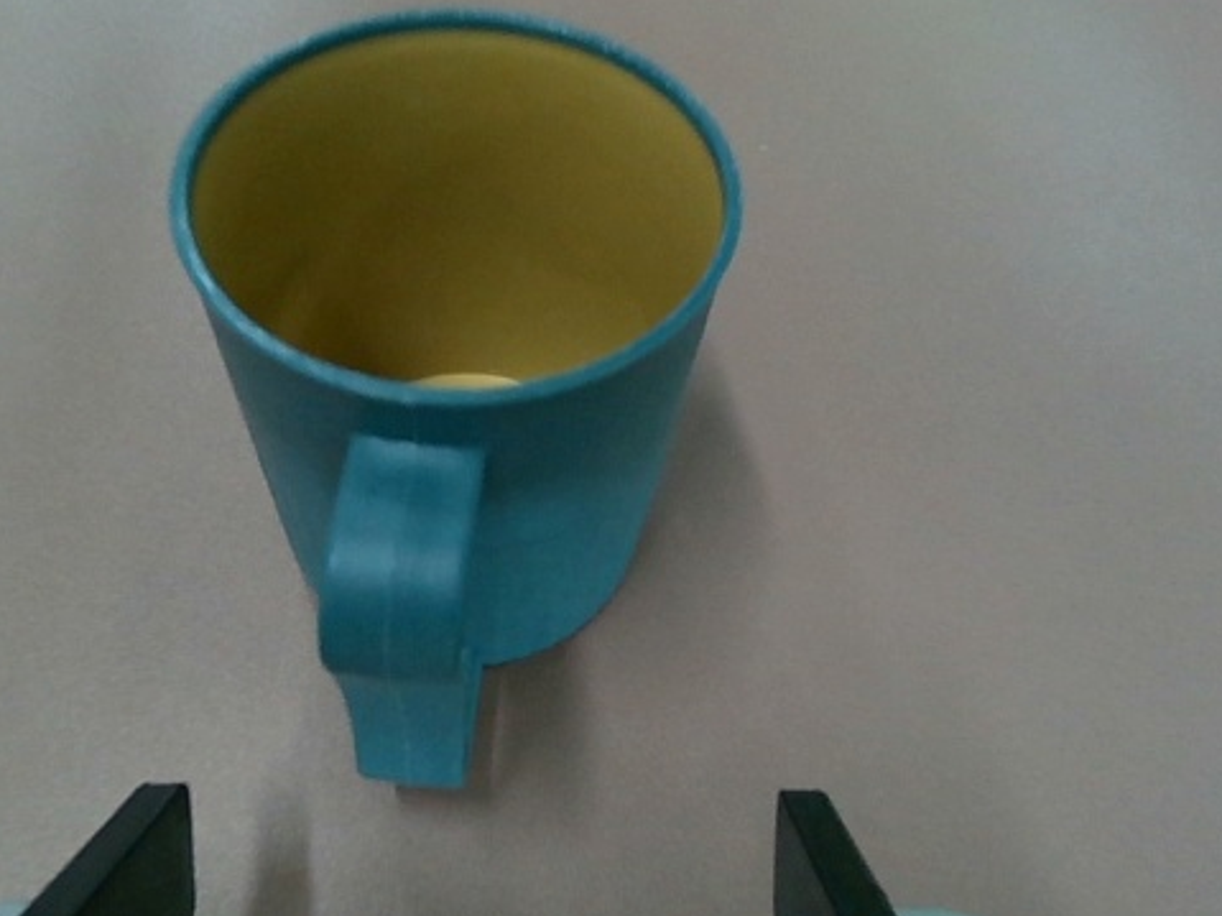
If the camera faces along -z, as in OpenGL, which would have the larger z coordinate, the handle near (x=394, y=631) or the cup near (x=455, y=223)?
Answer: the handle
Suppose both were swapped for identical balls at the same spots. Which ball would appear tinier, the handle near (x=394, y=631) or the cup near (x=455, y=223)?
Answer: the cup
